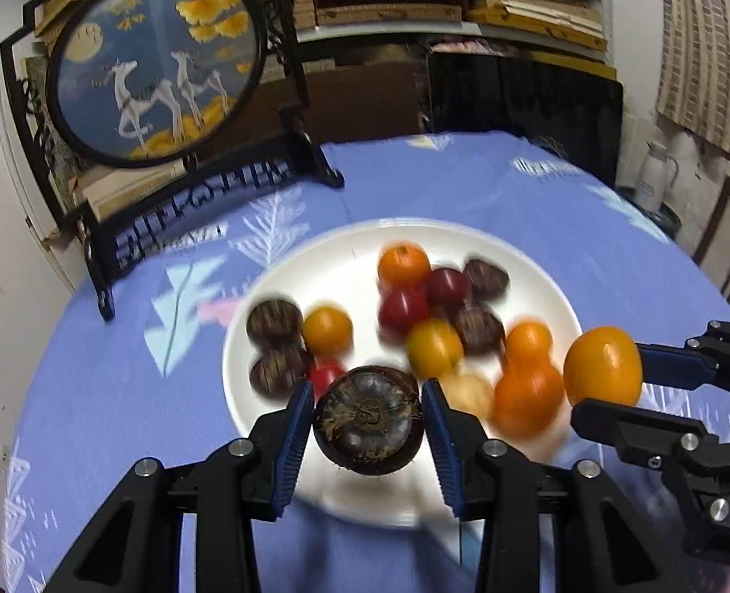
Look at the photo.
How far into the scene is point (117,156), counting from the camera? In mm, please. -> About 287 millimetres from the camera.
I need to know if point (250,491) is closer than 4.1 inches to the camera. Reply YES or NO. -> YES
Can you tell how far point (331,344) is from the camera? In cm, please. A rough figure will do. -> Maybe 22 centimetres.
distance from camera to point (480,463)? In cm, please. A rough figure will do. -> Close to 7 centimetres.
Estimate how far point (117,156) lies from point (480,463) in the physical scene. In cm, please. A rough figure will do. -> Best guess: 46 centimetres.
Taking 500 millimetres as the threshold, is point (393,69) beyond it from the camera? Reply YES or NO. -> YES
